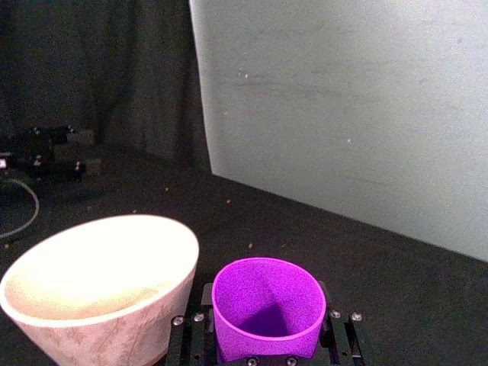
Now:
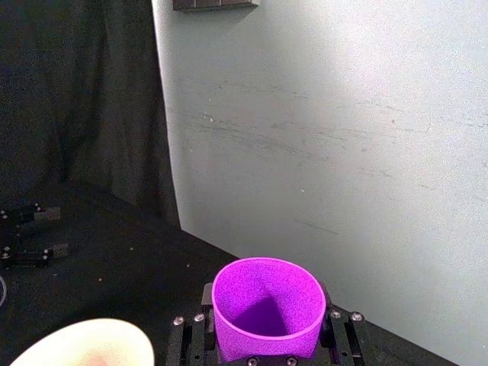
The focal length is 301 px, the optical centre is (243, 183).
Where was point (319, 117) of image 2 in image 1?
[367, 51]
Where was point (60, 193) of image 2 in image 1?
[95, 151]
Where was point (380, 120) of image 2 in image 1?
[442, 42]
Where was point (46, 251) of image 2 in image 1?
[78, 163]
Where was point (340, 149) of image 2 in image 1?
[393, 85]
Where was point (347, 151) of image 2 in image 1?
[401, 86]
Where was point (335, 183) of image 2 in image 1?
[386, 126]
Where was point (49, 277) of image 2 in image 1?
[83, 210]
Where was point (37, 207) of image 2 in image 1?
[70, 129]
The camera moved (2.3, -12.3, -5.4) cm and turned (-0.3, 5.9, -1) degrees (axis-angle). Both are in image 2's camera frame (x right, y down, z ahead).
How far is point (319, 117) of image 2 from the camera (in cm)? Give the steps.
In image 1: (367, 51)
Lens distortion: small
Without the rotation = (367, 51) rotated by (0.3, -5.9, 1) degrees = (335, 56)
Parallax in y = 56 - 117 = -61 px
Pixels from centre = 56 - 183 = -127 px
Depth = (focal length * move down - pixels from centre * move ahead) / parallax = (301 * (-12.3) - (-127) * (-5.4)) / (-61) = (-3702.3 - 685.8) / (-61) = -4388.1 / (-61) = 71.9 cm
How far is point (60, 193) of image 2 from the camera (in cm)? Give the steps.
In image 1: (95, 151)
Lens distortion: small
Without the rotation = (95, 151) rotated by (0.3, -5.9, 1) degrees = (55, 144)
Parallax in y = 144 - 193 = -49 px
Pixels from centre = 144 - 183 = -39 px
Depth = (focal length * move down - pixels from centre * move ahead) / parallax = (301 * (-12.3) - (-39) * (-5.4)) / (-49) = (-3702.3 - 210.6) / (-49) = -3912.9 / (-49) = 79.9 cm
